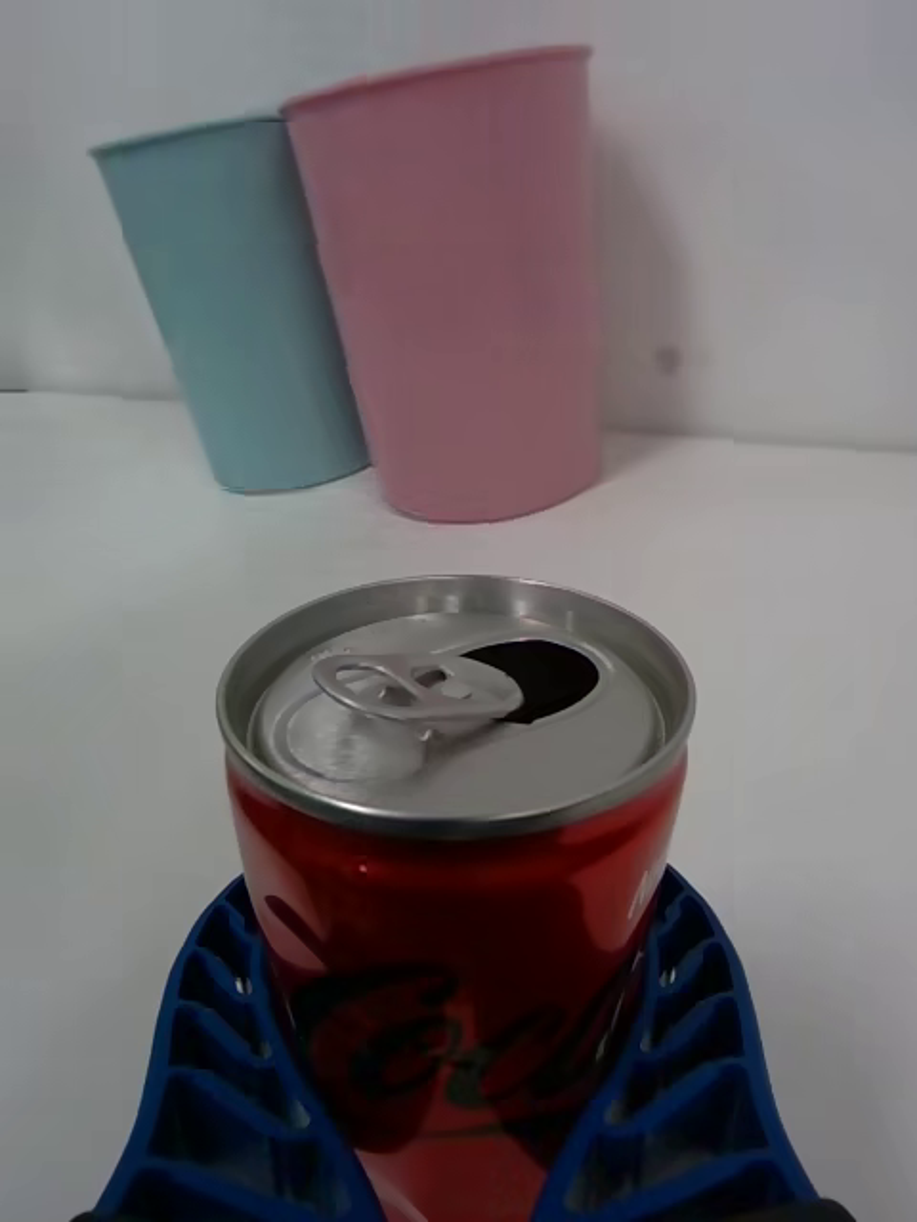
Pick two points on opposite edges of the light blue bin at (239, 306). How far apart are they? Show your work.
True size ≈ 21.7 cm
Opposite edges: (186, 131), (283, 491)
Apparent size = √((283 − 186)² + (491 − 131)²) = 373 px
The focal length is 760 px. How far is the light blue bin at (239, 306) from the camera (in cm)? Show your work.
Depth = focal length × true size / apparent size = 760 × 21.7 / 373 = 44.2 cm
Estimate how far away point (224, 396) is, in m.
0.498
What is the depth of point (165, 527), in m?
0.509
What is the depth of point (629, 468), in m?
0.475
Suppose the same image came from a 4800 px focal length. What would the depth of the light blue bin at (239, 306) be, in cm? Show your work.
Depth = focal length × true size / apparent size = 4800 × 21.7 / 373 = 279.2 cm
